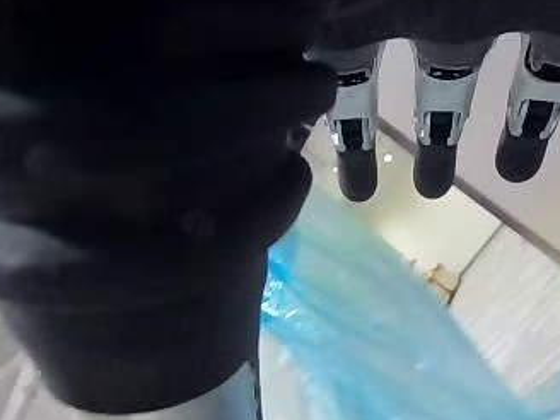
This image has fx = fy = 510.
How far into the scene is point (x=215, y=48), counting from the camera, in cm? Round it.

5 cm

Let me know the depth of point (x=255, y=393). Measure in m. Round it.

0.06 m

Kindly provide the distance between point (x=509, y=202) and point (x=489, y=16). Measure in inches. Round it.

58 in

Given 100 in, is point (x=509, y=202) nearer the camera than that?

yes

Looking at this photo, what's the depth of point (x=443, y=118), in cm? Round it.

18 cm

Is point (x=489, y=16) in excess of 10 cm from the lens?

no

